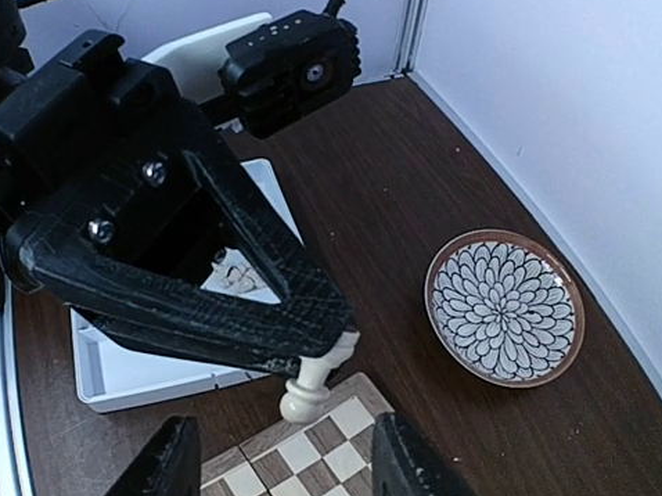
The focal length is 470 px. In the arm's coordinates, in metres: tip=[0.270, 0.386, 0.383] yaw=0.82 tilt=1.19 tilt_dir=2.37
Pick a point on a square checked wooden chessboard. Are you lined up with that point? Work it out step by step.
Square checked wooden chessboard: pixel (292, 473)
Going straight down, the gripper lands: below the image
Offset right in the image ≈ 0.020 m
Offset up in the image ≈ 0.050 m
Image right, in the arm's axes = (cos(yaw), sin(yaw)) = (cos(0.82), sin(0.82)) = (0.682, 0.731)
Image up, in the arm's axes = (-sin(yaw), cos(yaw)) = (-0.731, 0.682)
Move = offset right * image right + offset up * image up = 0.020 * (0.682, 0.731) + 0.050 * (-0.731, 0.682) = (-0.023, 0.049) m
Target = tip + move = (0.270, 0.386) + (-0.023, 0.049) = (0.247, 0.435) m
Length of the move = sqrt((-0.023)^2 + 0.049^2) = 0.054 m
Lined up (within 0.02 m)? 0.054 >= 0.02, so no
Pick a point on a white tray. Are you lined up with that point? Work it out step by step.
White tray: pixel (117, 377)
Going straight down, the gripper lands: below the image
Offset right in the image ≈ -0.162 m
Offset up in the image ≈ 0.146 m
Image right, in the arm's axes = (cos(yaw), sin(yaw)) = (cos(0.82), sin(0.82)) = (0.682, 0.731)
Image up, in the arm's axes = (-sin(yaw), cos(yaw)) = (-0.731, 0.682)
Move = offset right * image right + offset up * image up = -0.162 * (0.682, 0.731) + 0.146 * (-0.731, 0.682) = (-0.217, -0.019) m
Target = tip + move = (0.270, 0.386) + (-0.217, -0.019) = (0.053, 0.367) m
Length of the move = sqrt((-0.217)^2 + (-0.019)^2) = 0.218 m
Lined up (within 0.02 m)? 0.218 >= 0.02, so no
